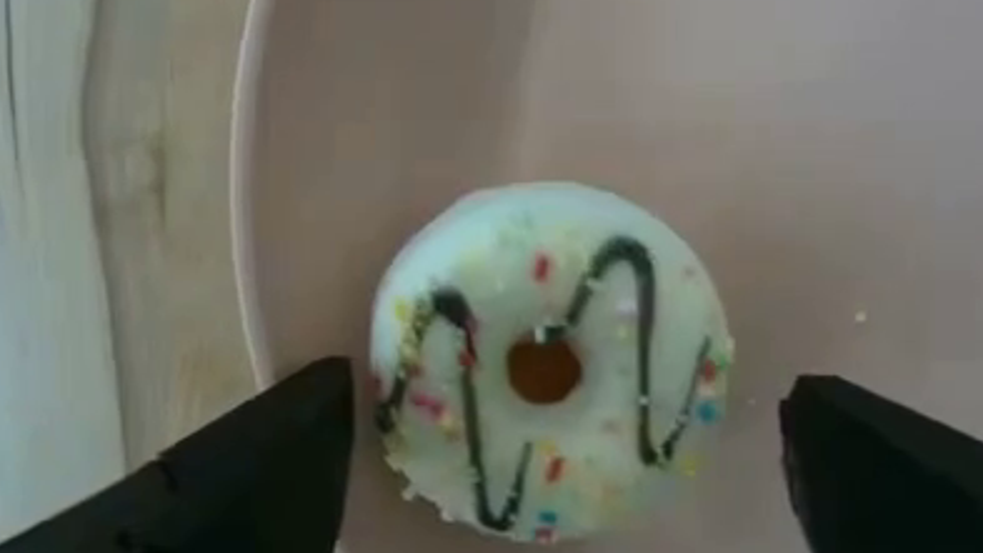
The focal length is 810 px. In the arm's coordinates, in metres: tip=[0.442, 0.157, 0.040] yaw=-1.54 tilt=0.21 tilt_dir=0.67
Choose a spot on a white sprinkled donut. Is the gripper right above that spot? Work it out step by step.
White sprinkled donut: pixel (551, 391)
Spot straight below the gripper: (576, 399)
Error right in the image ~ -0.003 m
Error up in the image ~ 0.006 m
Image right, in the arm's axes = (cos(yaw), sin(yaw)) = (cos(-1.54), sin(-1.54)) = (0.031, -1.000)
Image up, in the arm's axes = (-sin(yaw), cos(yaw)) = (1.000, 0.031)
Move = error right * image right + error up * image up = -0.003 * (0.031, -1.000) + 0.006 * (1.000, 0.031) = (0.006, 0.003) m
New position = tip + move = (0.442, 0.157) + (0.006, 0.003) = (0.448, 0.160) m
Length of the move = sqrt(0.006**2 + 0.003**2) = 0.007 m
Lined up (within 0.02 m)? 0.007 < 0.02, so yes
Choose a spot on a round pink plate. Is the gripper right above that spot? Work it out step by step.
Round pink plate: pixel (946, 101)
Spot straight below the gripper: (576, 399)
Error right in the image ~ 0.046 m
Error up in the image ~ 0.039 m
Image right, in the arm's axes = (cos(yaw), sin(yaw)) = (cos(-1.54), sin(-1.54)) = (0.031, -1.000)
Image up, in the arm's axes = (-sin(yaw), cos(yaw)) = (1.000, 0.031)
Move = error right * image right + error up * image up = 0.046 * (0.031, -1.000) + 0.039 * (1.000, 0.031) = (0.040, -0.045) m
New position = tip + move = (0.442, 0.157) + (0.040, -0.045) = (0.482, 0.112) m
Length of the move = sqrt(0.040**2 + (-0.045)**2) = 0.060 m
Lined up (within 0.02 m)? 0.060 >= 0.02, so no
